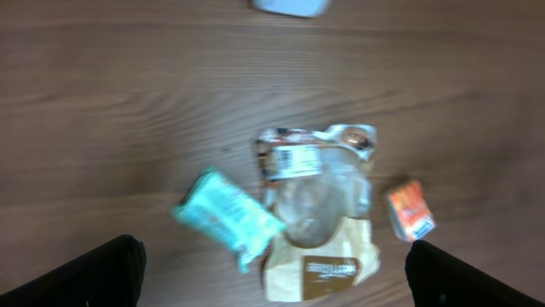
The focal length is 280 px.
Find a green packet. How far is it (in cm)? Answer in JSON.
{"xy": [220, 211], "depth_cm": 32.5}
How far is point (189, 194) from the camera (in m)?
0.34
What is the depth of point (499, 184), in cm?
45.9
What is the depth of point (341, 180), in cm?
33.5
